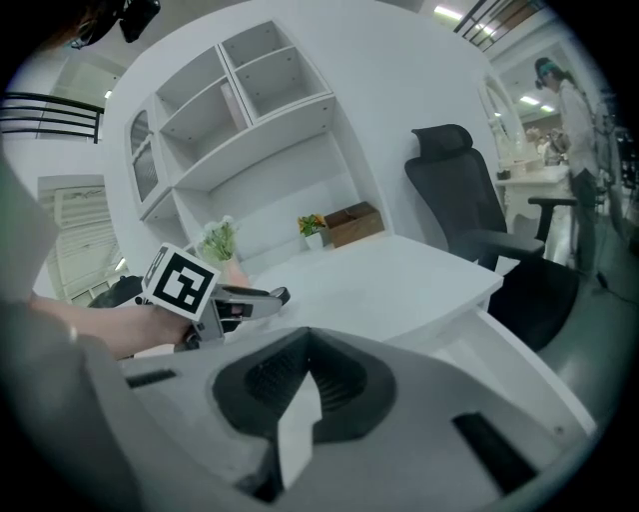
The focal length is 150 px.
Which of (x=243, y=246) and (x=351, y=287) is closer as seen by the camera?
(x=351, y=287)

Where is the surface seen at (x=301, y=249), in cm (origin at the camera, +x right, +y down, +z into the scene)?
(-5.6, -2.9, 71.4)

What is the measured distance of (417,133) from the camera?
19.11 inches

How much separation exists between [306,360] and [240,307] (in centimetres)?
12.6

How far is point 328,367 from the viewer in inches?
3.15

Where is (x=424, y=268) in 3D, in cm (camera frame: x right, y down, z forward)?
(20.3, 2.3, 23.7)

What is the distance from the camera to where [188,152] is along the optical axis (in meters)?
0.549

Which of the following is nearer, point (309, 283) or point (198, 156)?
point (309, 283)

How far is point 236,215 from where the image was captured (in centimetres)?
71.1

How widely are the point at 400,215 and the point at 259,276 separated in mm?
742

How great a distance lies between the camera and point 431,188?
0.521 metres

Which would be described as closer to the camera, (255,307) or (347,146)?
(255,307)

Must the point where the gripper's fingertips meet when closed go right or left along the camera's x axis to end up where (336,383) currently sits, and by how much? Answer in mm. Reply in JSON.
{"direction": "right", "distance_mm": 21}

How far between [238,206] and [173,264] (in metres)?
0.671

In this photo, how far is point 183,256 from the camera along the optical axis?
0.130 m

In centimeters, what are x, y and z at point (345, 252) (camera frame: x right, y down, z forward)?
(10.7, -1.0, 47.8)

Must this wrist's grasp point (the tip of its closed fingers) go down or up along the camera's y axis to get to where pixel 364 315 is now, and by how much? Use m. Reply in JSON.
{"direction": "down", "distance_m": 0.033}

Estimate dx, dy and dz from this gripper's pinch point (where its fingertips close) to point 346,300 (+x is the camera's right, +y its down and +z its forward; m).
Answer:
(0.067, 0.026, 0.148)

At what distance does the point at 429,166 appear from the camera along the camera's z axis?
0.520m

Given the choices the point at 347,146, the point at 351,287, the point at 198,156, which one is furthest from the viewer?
the point at 198,156

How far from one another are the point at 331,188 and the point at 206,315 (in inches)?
26.63

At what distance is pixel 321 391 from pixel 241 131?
0.649m

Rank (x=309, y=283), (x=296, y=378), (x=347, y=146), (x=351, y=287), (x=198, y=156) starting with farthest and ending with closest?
1. (x=198, y=156)
2. (x=347, y=146)
3. (x=309, y=283)
4. (x=351, y=287)
5. (x=296, y=378)

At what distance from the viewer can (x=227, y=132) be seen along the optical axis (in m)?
0.573

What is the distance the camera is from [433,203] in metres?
0.520

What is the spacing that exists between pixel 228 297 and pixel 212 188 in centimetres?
75.3

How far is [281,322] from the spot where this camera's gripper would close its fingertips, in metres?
0.183
